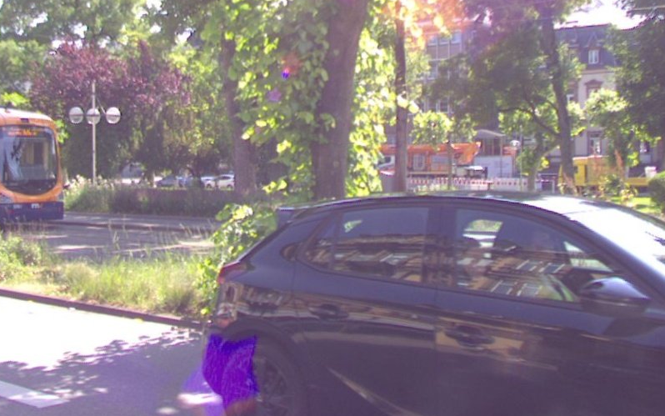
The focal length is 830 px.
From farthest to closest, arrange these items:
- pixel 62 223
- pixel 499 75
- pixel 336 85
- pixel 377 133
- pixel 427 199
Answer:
pixel 499 75, pixel 62 223, pixel 377 133, pixel 336 85, pixel 427 199

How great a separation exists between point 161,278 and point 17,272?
317 cm

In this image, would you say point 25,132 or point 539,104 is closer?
point 25,132

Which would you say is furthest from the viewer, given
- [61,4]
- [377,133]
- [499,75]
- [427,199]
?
[61,4]

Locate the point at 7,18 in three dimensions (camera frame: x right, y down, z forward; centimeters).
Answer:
(-2484, -1407, 6049)

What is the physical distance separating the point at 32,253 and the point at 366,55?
6.82 metres

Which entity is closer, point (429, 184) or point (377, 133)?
point (429, 184)

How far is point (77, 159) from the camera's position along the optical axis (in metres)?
37.8

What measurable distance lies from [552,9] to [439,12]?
4114 centimetres

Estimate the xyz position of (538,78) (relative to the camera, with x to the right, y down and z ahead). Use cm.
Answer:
(1023, -633, 4297)

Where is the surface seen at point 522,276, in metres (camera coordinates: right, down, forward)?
(1.01, 0.35, 4.68)

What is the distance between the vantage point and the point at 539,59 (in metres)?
43.5

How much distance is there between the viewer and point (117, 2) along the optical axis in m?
60.6

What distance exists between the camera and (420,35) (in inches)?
349

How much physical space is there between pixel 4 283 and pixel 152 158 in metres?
46.7

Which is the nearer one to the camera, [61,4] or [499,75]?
[499,75]

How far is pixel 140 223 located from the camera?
24.6m

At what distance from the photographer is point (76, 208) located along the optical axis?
28.9 meters

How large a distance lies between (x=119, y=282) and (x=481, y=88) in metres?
36.1

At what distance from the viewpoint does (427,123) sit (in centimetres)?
950

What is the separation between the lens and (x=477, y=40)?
43695 mm

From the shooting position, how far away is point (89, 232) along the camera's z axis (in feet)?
68.5

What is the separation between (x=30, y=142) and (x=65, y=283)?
12192 mm
